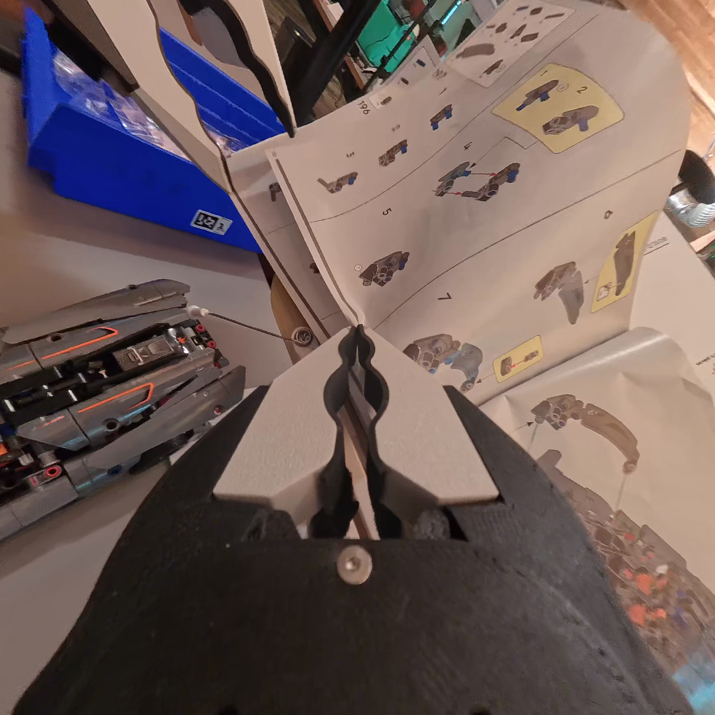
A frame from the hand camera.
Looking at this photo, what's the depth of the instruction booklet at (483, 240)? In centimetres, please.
The instruction booklet at (483, 240) has a depth from the camera of 15.7 cm.
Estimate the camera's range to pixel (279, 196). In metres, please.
Pixel (279, 196) has a depth from the camera of 0.219 m.
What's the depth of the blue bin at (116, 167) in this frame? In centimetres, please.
Relative to the camera, the blue bin at (116, 167) sits at a depth of 27.3 cm.
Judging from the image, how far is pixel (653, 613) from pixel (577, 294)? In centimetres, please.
Pixel (577, 294) lies at a distance from pixel (653, 613) of about 17.9 cm.
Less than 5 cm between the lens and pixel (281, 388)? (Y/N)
N
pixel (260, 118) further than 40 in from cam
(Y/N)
N
